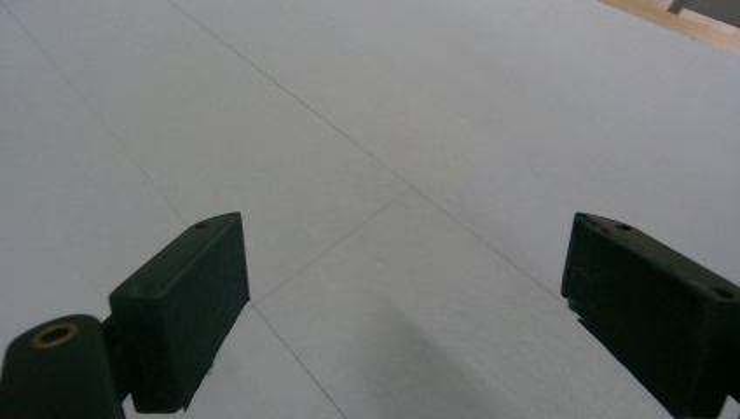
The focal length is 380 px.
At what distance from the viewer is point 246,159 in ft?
0.64

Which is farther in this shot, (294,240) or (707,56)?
(707,56)

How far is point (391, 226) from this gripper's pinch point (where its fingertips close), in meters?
0.06

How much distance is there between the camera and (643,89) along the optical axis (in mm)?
261

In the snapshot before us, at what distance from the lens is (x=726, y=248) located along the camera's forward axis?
18.1cm

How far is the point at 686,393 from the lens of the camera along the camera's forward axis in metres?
0.06

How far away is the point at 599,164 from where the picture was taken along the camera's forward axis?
211 mm

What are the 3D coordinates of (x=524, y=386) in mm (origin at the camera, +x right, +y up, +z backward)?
(56, -65, -137)

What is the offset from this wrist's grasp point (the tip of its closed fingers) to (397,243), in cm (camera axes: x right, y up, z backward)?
(0.4, -0.9, -5.8)

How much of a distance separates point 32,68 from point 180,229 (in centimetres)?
16.2

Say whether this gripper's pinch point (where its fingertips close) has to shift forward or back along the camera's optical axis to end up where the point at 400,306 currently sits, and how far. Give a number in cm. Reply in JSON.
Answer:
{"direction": "forward", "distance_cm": 4.0}

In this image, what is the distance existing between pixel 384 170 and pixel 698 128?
0.21m

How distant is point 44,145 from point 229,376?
157 mm

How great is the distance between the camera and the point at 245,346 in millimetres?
139

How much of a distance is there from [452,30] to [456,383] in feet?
0.84

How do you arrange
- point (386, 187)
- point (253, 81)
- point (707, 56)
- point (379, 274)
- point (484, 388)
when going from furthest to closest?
point (707, 56)
point (253, 81)
point (386, 187)
point (379, 274)
point (484, 388)

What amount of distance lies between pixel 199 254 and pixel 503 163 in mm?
173

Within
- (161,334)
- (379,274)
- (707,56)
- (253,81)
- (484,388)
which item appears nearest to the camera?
(161,334)

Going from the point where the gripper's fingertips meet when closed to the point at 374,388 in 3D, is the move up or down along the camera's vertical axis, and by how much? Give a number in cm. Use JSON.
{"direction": "down", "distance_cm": 5.7}

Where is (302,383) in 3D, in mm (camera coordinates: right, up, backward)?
(-23, -61, -133)

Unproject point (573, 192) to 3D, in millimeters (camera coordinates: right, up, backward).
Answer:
(106, 8, -196)

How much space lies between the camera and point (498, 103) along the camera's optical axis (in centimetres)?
24.0

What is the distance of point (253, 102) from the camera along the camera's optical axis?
22.3 centimetres

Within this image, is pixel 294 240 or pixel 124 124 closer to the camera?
pixel 294 240

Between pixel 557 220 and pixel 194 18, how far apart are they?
279 millimetres

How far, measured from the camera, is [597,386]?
0.14 m

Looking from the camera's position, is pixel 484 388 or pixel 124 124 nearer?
pixel 484 388
